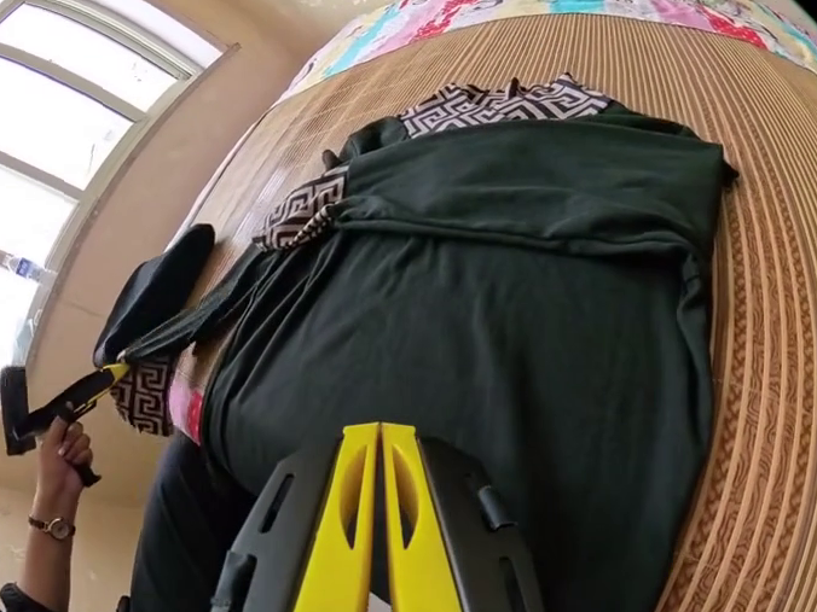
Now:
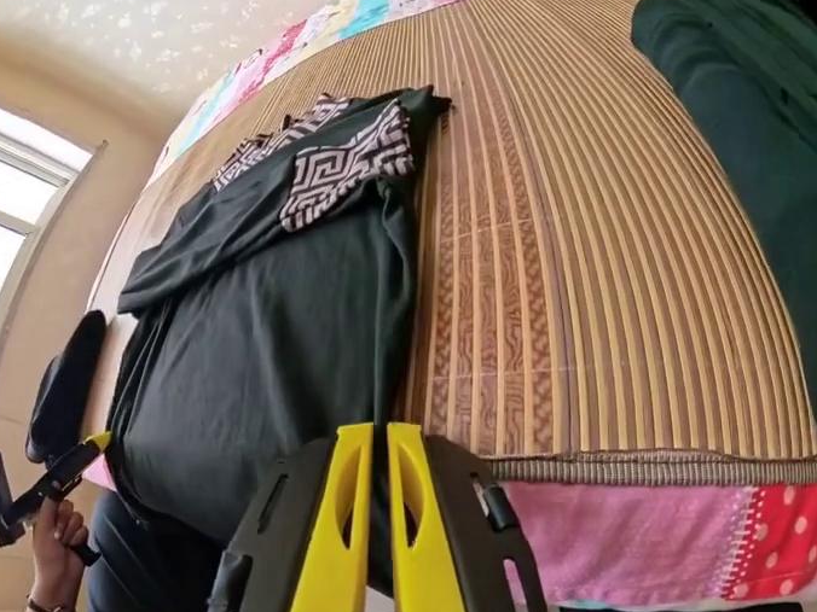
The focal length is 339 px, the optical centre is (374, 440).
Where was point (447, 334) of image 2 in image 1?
[719, 492]
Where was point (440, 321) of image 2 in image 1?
[716, 473]
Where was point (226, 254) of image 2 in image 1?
[435, 227]
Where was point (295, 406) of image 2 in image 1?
[532, 498]
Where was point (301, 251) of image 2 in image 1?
[558, 280]
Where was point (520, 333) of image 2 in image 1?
[774, 527]
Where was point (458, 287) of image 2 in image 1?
[742, 444]
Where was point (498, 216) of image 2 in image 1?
[789, 376]
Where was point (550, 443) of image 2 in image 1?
out of view
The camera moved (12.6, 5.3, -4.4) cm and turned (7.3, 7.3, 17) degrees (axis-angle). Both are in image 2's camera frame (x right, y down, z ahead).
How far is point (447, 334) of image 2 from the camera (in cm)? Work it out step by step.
Same point in image 1: (719, 492)
Lens distortion: too large to triangulate
Depth by eye: about 18.6 cm
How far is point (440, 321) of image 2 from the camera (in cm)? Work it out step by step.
Same point in image 1: (716, 473)
Lens distortion: too large to triangulate
Depth by eye: about 19.0 cm
